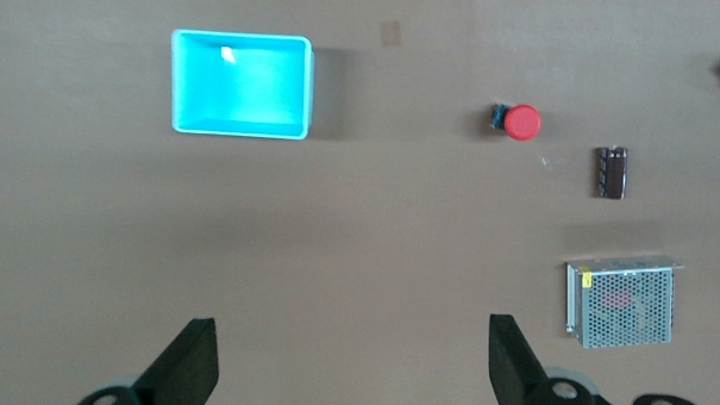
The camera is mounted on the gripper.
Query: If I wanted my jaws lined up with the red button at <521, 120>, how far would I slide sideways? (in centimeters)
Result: right 15.4 centimeters
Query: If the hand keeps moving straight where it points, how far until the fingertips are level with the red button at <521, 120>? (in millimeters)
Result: ~327 millimeters
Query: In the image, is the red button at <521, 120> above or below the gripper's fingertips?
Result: above
